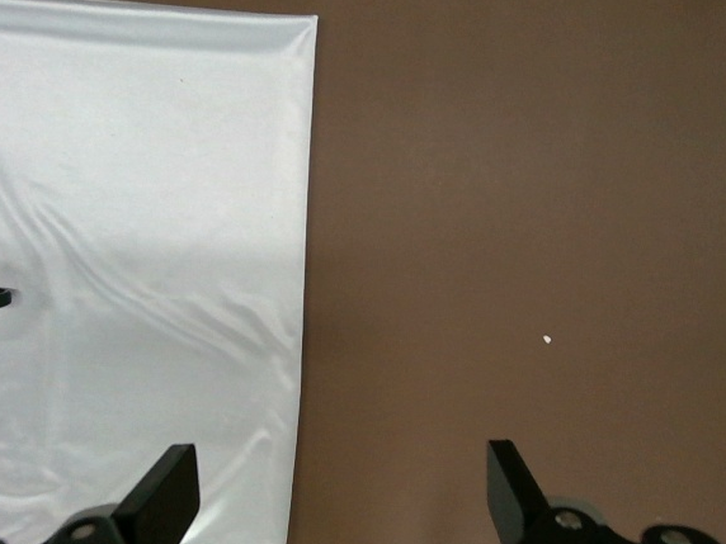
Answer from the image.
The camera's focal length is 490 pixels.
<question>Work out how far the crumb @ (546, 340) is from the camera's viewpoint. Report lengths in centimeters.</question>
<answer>59.6cm</answer>
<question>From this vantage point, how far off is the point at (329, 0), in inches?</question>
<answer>21.3in</answer>
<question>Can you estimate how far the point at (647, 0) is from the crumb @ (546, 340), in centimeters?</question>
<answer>40.6cm</answer>
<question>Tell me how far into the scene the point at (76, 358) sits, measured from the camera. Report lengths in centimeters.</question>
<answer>60.0cm</answer>
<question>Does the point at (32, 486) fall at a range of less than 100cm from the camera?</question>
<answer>yep</answer>
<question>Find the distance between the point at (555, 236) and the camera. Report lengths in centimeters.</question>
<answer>57.7cm</answer>
